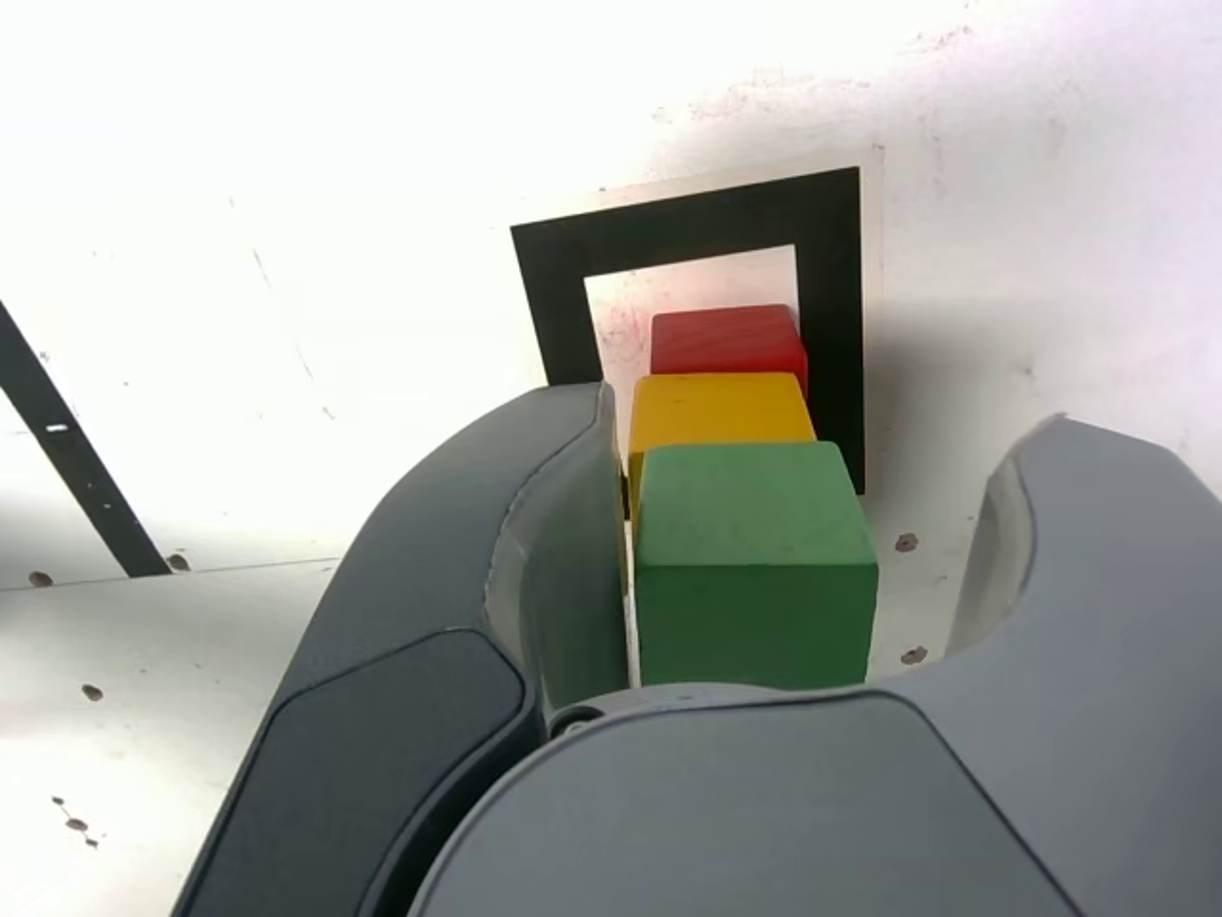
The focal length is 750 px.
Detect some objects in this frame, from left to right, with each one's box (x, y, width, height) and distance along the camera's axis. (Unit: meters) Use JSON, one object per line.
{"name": "yellow cube", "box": [628, 373, 187, 154], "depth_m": 0.167}
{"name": "red cube", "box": [649, 306, 159, 93], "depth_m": 0.199}

